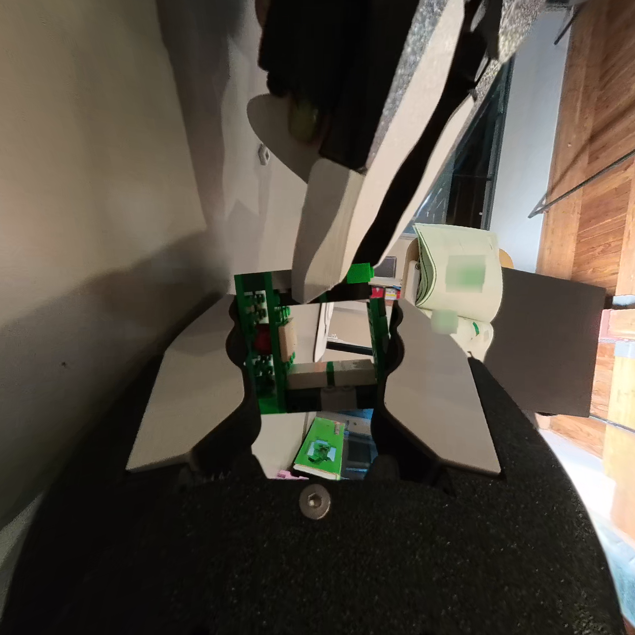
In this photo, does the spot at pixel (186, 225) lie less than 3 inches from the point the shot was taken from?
no

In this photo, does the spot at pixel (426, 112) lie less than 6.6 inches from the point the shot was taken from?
yes

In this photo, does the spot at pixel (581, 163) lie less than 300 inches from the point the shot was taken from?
yes

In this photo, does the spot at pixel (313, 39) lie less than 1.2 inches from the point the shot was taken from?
no

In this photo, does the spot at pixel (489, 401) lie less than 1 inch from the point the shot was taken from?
no

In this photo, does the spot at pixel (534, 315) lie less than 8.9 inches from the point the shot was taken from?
no

